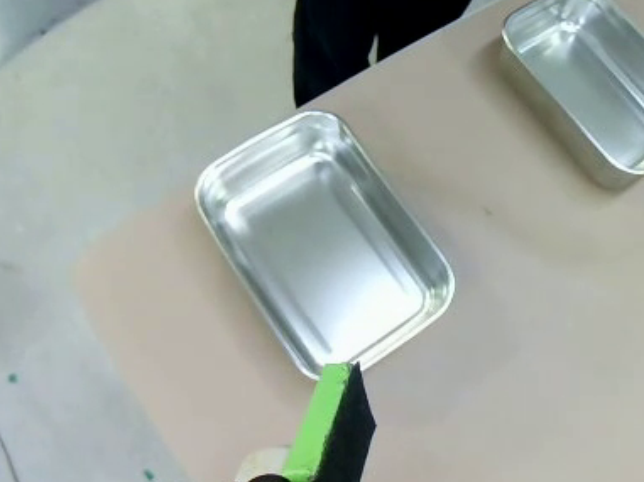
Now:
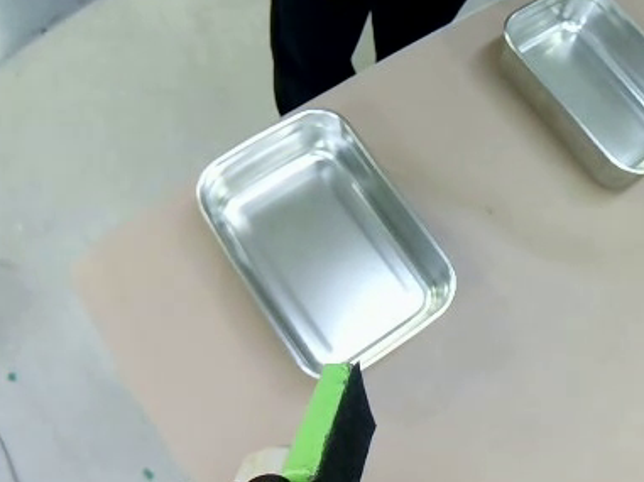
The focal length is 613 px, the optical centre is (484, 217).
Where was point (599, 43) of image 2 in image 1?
[597, 43]
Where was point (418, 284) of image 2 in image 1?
[417, 286]
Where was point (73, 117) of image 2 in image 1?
[73, 119]
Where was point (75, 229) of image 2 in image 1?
[75, 230]
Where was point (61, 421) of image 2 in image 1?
[62, 423]
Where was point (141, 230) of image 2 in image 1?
[140, 232]
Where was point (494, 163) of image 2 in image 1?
[493, 164]
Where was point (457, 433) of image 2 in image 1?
[456, 434]
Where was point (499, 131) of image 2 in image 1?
[498, 132]
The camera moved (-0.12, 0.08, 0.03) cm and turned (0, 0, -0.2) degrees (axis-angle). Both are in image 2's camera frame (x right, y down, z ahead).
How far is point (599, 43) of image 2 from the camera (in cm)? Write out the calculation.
In image 1: (597, 43)
Lens distortion: too large to triangulate
Depth ≈ 57.6 cm
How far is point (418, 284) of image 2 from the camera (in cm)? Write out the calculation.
In image 1: (417, 286)
Lens distortion: small
With the camera's turn undone = (417, 286) rotated by (0, 0, 0.2) degrees = (417, 286)
Disparity in y = 286 - 284 = 2 px, too small to triangulate
Depth ≈ 46.7 cm
